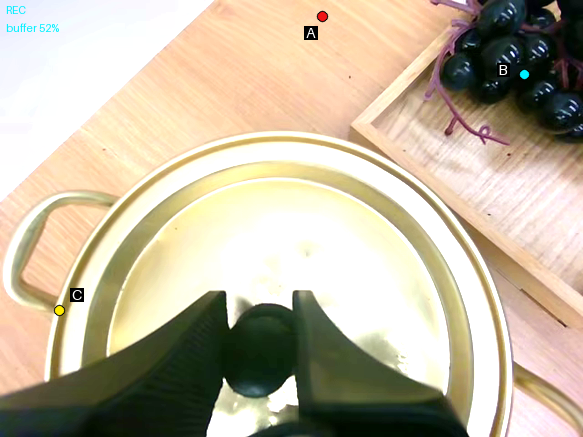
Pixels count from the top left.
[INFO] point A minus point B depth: 6 centimeters
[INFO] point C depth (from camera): 14 centimeters
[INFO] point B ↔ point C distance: 24 centimeters
